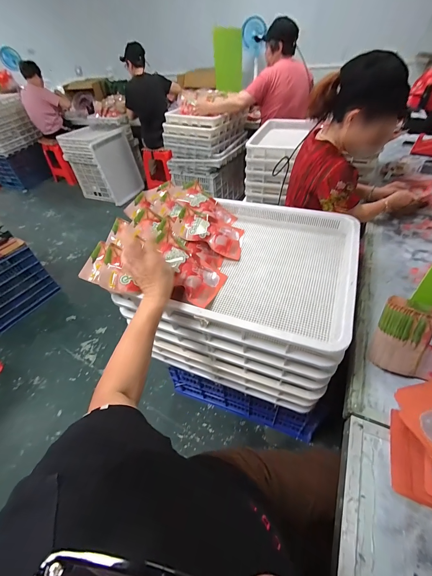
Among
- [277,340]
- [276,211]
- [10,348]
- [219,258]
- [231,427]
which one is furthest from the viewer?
[10,348]

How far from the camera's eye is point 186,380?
3.870ft

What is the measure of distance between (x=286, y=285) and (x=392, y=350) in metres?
0.290

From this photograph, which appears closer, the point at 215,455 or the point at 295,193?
the point at 215,455

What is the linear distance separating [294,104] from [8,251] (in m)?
2.190

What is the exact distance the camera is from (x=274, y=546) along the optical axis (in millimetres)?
475

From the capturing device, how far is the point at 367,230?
1050 millimetres

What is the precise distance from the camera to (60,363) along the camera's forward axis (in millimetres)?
1472

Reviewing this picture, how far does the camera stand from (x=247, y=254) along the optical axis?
0.764 meters

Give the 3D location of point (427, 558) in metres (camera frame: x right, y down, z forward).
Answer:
(0.353, 0.451, 0.418)

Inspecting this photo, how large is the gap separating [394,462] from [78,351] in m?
1.553

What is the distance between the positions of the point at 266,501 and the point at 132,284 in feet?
1.821

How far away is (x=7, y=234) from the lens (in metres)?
1.560

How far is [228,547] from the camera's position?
1.585ft

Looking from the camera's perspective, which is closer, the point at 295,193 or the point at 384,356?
the point at 384,356

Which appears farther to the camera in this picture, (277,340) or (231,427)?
(231,427)

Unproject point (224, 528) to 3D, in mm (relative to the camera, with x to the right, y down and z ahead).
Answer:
(17, 483, 502)

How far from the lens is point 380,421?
1.834ft

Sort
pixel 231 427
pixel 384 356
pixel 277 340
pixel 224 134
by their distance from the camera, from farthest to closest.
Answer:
1. pixel 224 134
2. pixel 231 427
3. pixel 384 356
4. pixel 277 340

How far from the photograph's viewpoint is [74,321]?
1726mm

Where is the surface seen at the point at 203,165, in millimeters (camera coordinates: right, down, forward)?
(-107, -1020, 2092)

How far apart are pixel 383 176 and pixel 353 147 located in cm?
76.2

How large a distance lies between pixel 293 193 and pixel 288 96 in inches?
51.92
